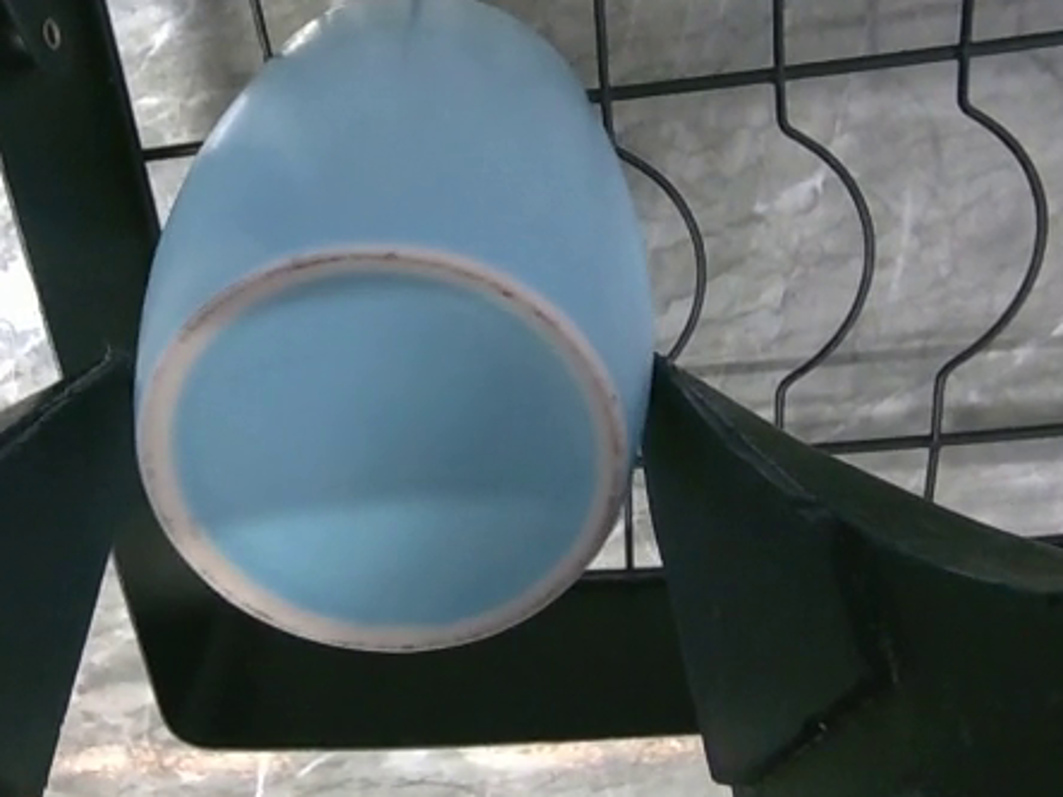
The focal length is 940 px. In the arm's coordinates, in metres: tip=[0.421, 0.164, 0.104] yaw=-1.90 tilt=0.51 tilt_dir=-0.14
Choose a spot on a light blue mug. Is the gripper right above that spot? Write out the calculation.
Light blue mug: at (386, 417)
Spot straight below the gripper: (381, 384)
Gap right in the picture ≈ 0.005 m
Gap up in the picture ≈ 0.012 m, ignoring height (the point only appears below the landing spot because of the viewpoint)
Picture right, in the arm's axes = (cos(yaw), sin(yaw)) = (cos(-1.90), sin(-1.90)) = (-0.323, -0.946)
Picture up, in the arm's axes = (-sin(yaw), cos(yaw)) = (0.946, -0.323)
Move = gap right * picture right + gap up * picture up = 0.005 * (-0.323, -0.946) + 0.012 * (0.946, -0.323) = (0.010, -0.009) m
Target = tip + move = (0.421, 0.164) + (0.010, -0.009) = (0.431, 0.155) m
Length of the move = sqrt(0.010^2 + (-0.009)^2) = 0.013 m
Lined up (within 0.02 m)? 0.013 < 0.02, so yes
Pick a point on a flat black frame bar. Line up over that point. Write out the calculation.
Flat black frame bar: at (25, 13)
Spot straight below the gripper: (381, 384)
Gap right in the picture ≈ -0.065 m
Gap up in the picture ≈ 0.054 m
Picture right, in the arm's axes = (cos(yaw), sin(yaw)) = (cos(-1.90), sin(-1.90)) = (-0.323, -0.946)
Picture up, in the arm's axes = (-sin(yaw), cos(yaw)) = (0.946, -0.323)
Move = gap right * picture right + gap up * picture up = -0.065 * (-0.323, -0.946) + 0.054 * (0.946, -0.323) = (0.072, 0.044) m
Target = tip + move = (0.421, 0.164) + (0.072, 0.044) = (0.493, 0.208) m
Length of the move = sqrt(0.072^2 + 0.044^2) = 0.084 m
Lined up before moving (within 0.02 m)? 0.084 >= 0.02, so no
